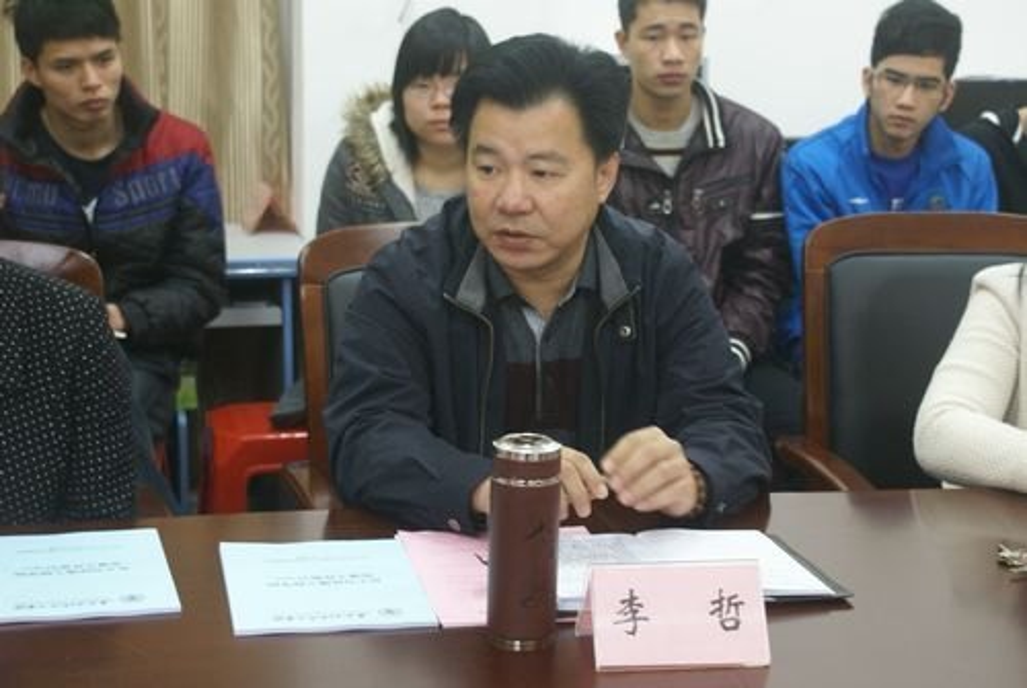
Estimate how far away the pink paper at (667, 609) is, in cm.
188.4
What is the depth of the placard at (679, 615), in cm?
188.4
